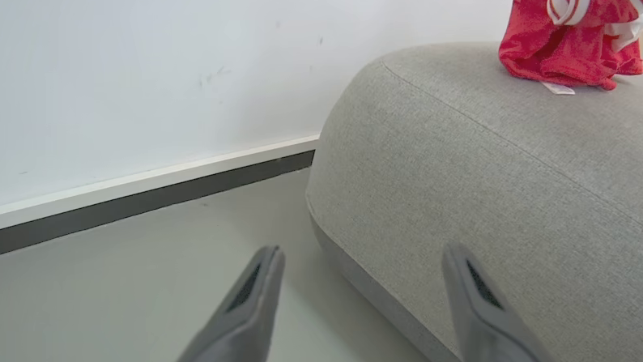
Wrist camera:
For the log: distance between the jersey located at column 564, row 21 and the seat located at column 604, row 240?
approx. 21.8 centimeters
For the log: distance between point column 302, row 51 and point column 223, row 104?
approx. 15.4 centimeters
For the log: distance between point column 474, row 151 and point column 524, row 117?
approx. 5.7 centimeters
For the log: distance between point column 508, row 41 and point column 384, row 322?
approx. 38.6 centimeters
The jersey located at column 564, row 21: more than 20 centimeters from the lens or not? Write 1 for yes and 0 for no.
1
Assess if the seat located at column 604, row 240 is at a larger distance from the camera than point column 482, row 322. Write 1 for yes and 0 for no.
1
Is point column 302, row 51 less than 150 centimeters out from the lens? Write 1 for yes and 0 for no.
1
